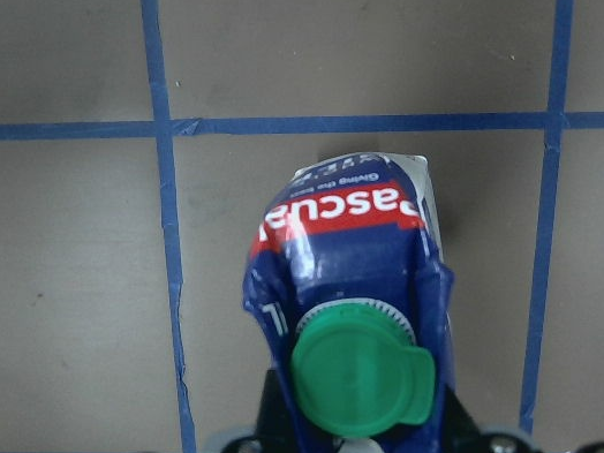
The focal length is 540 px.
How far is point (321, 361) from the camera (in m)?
0.126
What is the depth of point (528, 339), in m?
0.358
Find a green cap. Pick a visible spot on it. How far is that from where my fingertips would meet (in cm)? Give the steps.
Where the fingertips would meet: pixel (354, 400), depth ≈ 16.0 cm
Green cap: pixel (362, 379), depth ≈ 12.5 cm
Forward = object depth − fingertip depth = 12.5 − 16.0 = -3.5 cm
Right of the fingertips ≈ -0.1 cm
Down from the fingertips ≈ -1.8 cm
Straight-line distance = √(forward² + right² + down²) = √((-3.5)² + (-0.1)² + (-1.8)²) = 3.9 cm
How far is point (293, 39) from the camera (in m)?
0.314
